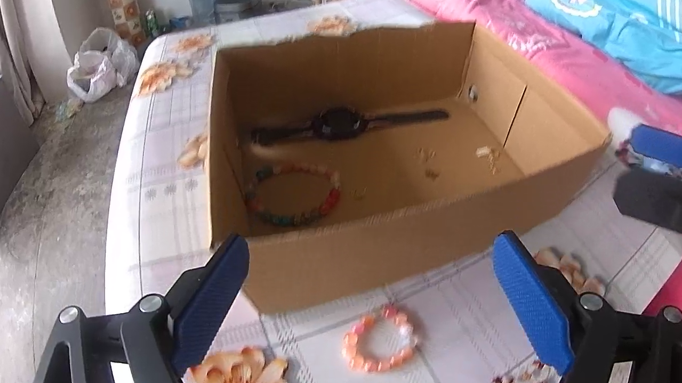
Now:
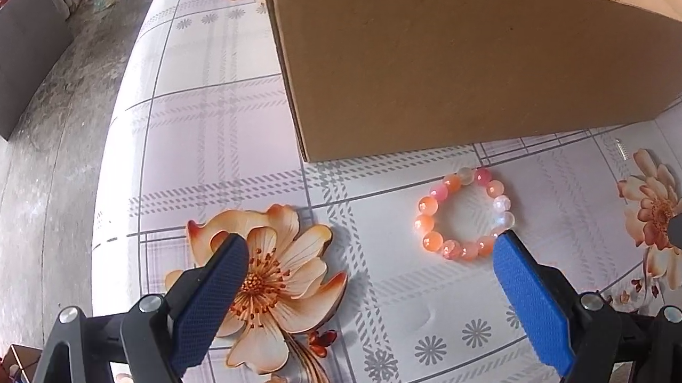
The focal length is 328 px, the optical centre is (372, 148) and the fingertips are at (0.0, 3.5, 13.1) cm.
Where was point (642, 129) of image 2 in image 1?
[545, 228]
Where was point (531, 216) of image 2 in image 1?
[433, 332]
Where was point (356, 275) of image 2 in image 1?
out of view
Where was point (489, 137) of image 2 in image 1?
[396, 277]
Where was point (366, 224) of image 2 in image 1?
[309, 355]
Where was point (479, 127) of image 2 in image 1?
[387, 272]
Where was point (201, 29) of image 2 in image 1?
[165, 200]
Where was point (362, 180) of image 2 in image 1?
[303, 325]
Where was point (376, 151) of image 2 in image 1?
[310, 303]
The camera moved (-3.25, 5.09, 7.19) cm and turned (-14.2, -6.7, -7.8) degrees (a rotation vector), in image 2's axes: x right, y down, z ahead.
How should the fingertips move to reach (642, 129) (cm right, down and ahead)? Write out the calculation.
Same point in image 1: (545, 228)
Lens distortion: too large to triangulate
Estimated depth ≈ 20.7 cm
Right of the camera ≈ 22.9 cm
Down from the camera ≈ -1.6 cm
Offset = (right, down, depth) - fingertips = (22.9, -1.6, 20.7) - (0.0, 3.5, 13.1) = (22.9, -5.1, 7.6) cm
Between the fingers? no
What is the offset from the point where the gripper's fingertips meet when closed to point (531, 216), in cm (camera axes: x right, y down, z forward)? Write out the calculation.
Same point in image 1: (433, 332)
Lens distortion: too large to triangulate
Estimated depth ≈ 16.7 cm
Right of the camera ≈ 9.0 cm
Down from the camera ≈ 3.8 cm
Offset = (right, down, depth) - fingertips = (9.0, 3.8, 16.7) - (0.0, 3.5, 13.1) = (9.0, 0.3, 3.6) cm
Between the fingers? no
